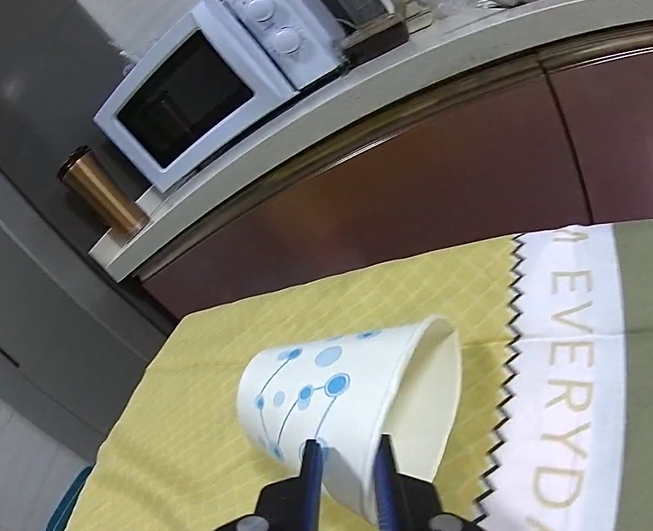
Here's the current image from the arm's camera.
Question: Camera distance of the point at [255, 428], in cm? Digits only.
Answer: 15.1

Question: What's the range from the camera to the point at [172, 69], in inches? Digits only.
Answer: 25.0

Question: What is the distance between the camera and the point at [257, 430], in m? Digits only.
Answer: 0.151

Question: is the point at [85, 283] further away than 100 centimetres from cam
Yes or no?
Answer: no

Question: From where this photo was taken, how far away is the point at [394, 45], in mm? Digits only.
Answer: 599

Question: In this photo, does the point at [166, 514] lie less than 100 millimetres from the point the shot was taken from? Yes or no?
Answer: no

